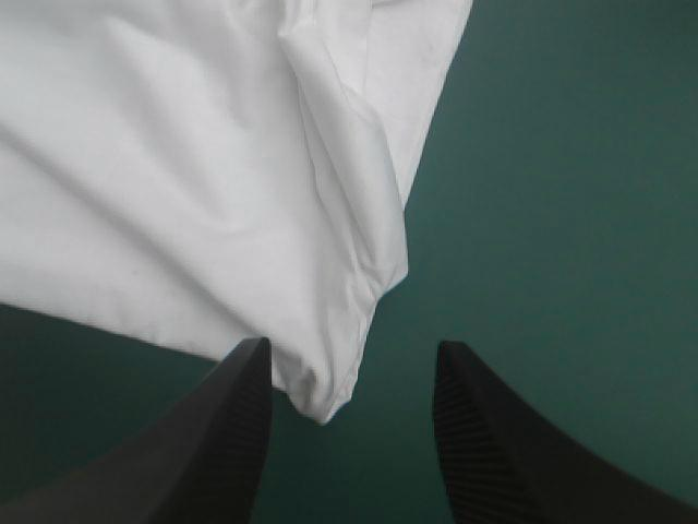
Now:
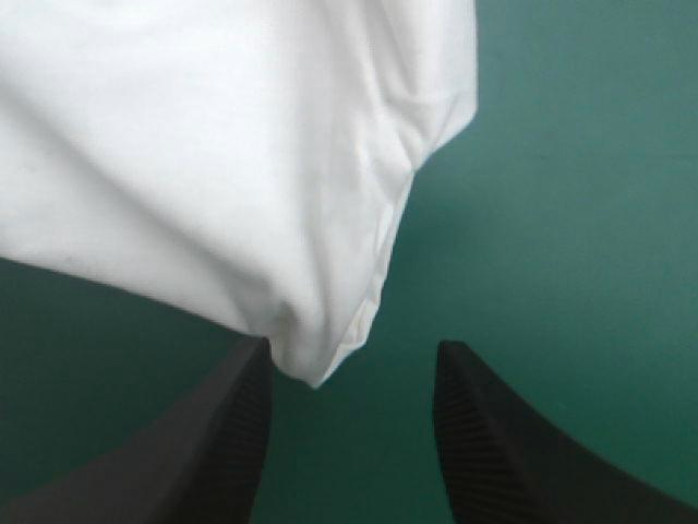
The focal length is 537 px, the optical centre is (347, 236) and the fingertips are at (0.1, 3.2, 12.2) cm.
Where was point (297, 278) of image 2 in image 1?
[315, 357]
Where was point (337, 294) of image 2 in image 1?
[337, 364]
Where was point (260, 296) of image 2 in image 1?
[293, 367]
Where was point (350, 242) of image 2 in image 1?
[341, 338]
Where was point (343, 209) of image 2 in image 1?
[339, 319]
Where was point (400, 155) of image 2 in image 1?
[369, 293]
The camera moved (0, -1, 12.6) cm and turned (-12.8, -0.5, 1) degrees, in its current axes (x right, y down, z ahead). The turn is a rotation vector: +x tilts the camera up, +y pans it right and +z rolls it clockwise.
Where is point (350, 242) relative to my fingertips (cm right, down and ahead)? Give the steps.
In image 1: (341, 338)
Lens distortion: small, but the parallax is too slight for a reliable depth
Estimated depth ≈ 15.3 cm
Right of the camera = (x - centre x) · depth / focal length = (350 - 347) · 15.3 / 537 = 0.1 cm
Down from the camera = (y - centre y) · depth / focal length = (242 - 236) · 15.3 / 537 = 0.2 cm
Offset = (right, down, depth) - fingertips = (0.1, 0.2, 15.3) - (0.1, 3.2, 12.2) = (0.0, -3.0, 3.1) cm
If I closed now, would that point be between the fingertips? no
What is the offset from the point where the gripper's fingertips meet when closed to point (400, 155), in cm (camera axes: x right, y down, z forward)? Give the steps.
In image 1: (369, 293)
Lens distortion: small, but the parallax is too slight for a reliable depth
Estimated depth ≈ 15.2 cm
Right of the camera = (x - centre x) · depth / focal length = (400 - 347) · 15.2 / 537 = 1.5 cm
Down from the camera = (y - centre y) · depth / focal length = (155 - 236) · 15.2 / 537 = -2.3 cm
Offset = (right, down, depth) - fingertips = (1.5, -2.3, 15.2) - (0.1, 3.2, 12.2) = (1.4, -5.5, 3.0) cm
If I closed now, would that point be between the fingertips? no
